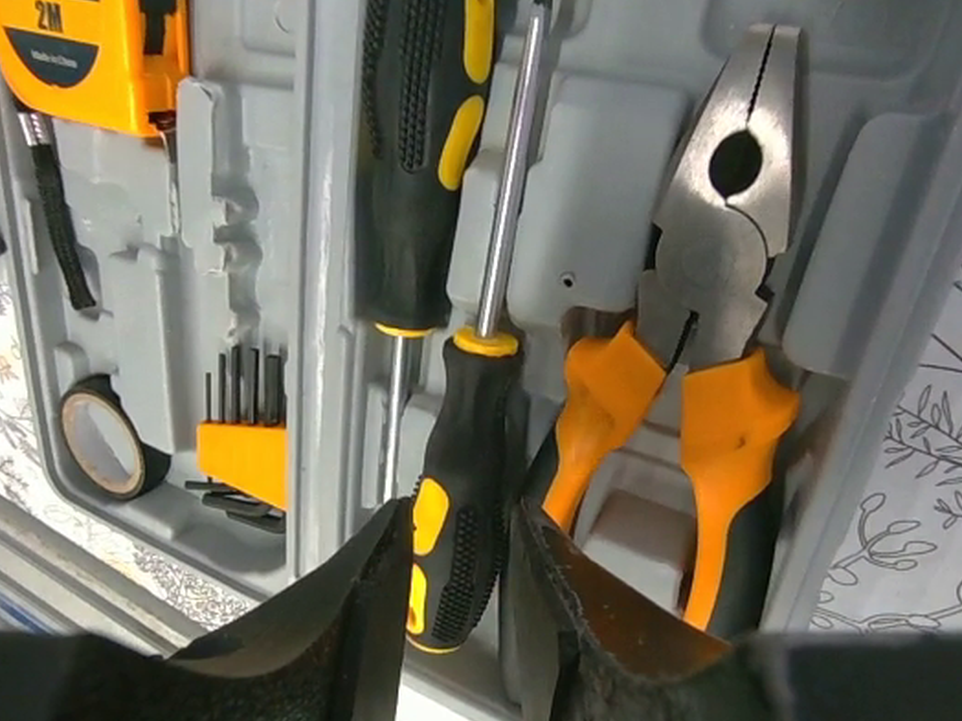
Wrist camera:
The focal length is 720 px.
If someone pokes the left side of the black-and-yellow screwdriver at (463, 498) from the camera's perspective, does it slide closer or farther with respect to the orange-handled pliers at (724, 215)?

closer

If a detector's box slid from the black-and-yellow screwdriver at (463, 498) onto the orange-handled pliers at (724, 215) by mistake, did it slide right or left?

right

